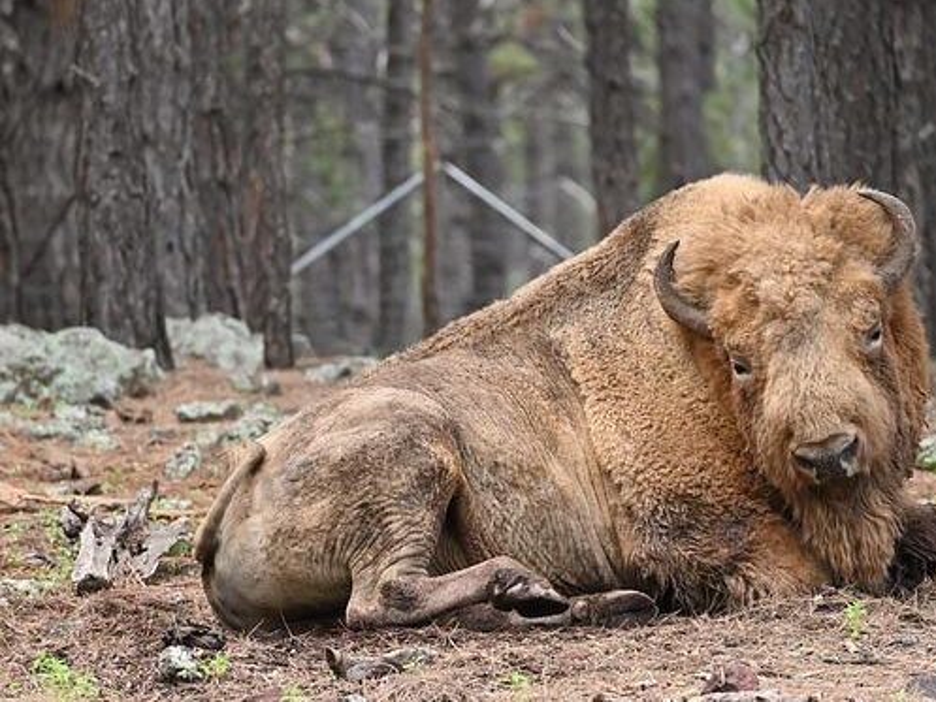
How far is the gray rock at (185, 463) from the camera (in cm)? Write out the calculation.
Opposite edges: (164, 476), (200, 448)
True size ≈ 23.1 cm
Size in the image = √((200 − 164)² + (476 − 448)²) = 46 px
Focal length ≈ 4070 px
Depth = focal length × true size ÷ size in the image = 4070 × 23.1 ÷ 46 = 2043.8 cm
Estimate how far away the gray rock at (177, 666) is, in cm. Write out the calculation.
Opposite edges: (155, 669), (204, 669)
True size ≈ 14.6 cm
Size in the image = 204 − 155 = 49 px
Depth = focal length × true size ÷ size in the image = 4070 × 14.6 ÷ 49 = 1212.7 cm
